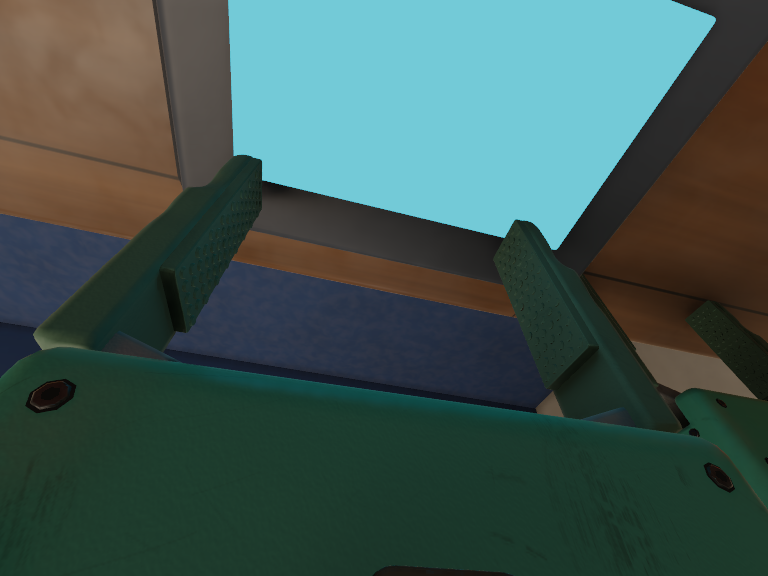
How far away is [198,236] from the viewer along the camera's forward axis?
8.6 centimetres

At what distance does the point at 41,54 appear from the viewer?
16.4 cm

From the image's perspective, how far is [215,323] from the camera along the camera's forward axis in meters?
1.37

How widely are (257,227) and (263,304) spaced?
120.8 cm

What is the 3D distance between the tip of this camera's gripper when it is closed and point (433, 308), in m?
1.17

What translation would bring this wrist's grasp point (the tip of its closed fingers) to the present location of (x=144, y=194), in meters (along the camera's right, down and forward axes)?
(-0.151, -0.027, 0.066)

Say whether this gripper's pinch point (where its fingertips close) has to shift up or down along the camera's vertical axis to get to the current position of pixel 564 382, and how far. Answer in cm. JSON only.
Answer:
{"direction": "down", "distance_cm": 6.0}

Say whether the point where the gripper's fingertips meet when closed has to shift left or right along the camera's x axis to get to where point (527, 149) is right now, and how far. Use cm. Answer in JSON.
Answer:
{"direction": "right", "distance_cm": 5.4}

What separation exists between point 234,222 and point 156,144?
127 mm

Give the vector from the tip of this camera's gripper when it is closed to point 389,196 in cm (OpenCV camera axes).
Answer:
(0.0, -0.8, 0.2)

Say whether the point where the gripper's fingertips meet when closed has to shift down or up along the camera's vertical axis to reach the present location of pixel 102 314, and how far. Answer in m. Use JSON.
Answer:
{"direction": "down", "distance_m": 0.036}

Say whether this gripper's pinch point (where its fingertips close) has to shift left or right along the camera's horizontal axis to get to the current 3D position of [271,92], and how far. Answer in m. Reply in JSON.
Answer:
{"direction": "left", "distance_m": 0.042}

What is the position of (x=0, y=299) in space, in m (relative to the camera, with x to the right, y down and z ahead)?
(-1.481, 0.044, 1.300)

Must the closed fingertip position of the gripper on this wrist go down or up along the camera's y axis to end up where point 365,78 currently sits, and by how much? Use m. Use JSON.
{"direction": "up", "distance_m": 0.041}

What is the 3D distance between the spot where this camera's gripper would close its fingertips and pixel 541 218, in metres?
0.07

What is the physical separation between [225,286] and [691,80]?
131.9 cm

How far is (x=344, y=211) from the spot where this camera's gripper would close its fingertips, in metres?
0.02

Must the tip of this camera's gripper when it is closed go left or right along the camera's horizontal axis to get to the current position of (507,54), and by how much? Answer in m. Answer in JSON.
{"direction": "right", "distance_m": 0.039}

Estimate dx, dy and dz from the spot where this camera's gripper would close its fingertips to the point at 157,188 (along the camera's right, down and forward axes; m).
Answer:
(-0.141, -0.030, 0.064)

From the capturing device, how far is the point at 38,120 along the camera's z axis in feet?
0.60
